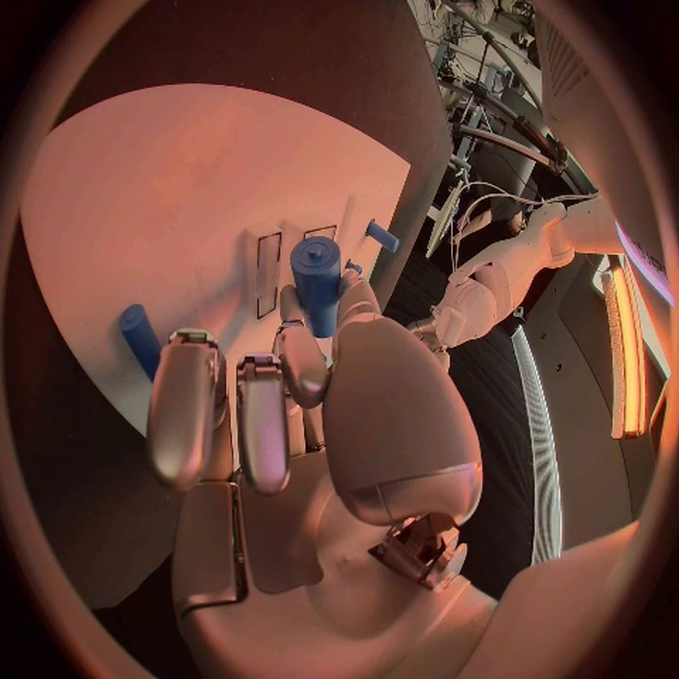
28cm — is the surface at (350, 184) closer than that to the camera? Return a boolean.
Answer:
True
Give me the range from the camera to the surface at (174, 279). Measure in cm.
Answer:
It's 7.8cm away.
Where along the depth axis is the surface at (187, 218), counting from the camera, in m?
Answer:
Maybe 0.069m.
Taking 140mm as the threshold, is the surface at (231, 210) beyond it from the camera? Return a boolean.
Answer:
False
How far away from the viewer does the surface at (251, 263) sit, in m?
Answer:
The camera is 0.113m from the surface at (251, 263).
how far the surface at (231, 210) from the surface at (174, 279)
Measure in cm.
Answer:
About 4.3cm.
